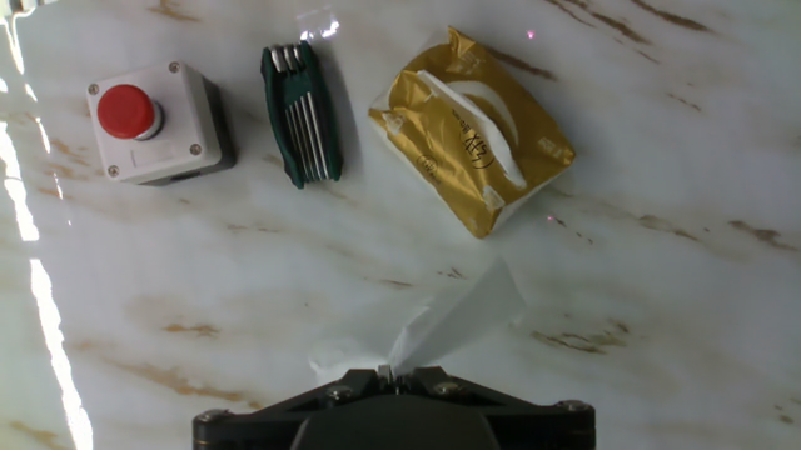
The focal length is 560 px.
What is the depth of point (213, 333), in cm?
44.9
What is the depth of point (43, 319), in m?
0.451
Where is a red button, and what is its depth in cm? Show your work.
Pixel: (149, 119)
Edge pixels: (105, 91), (145, 131)
Apparent span = sqrt((145 - 105)**2 + (131 - 91)**2) = 57 px
Actual span ~ 3.5 cm
Distance = focal length * actual span / apparent span = 560 * 3.5 / 57 = 34.4 cm
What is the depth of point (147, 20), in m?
0.451
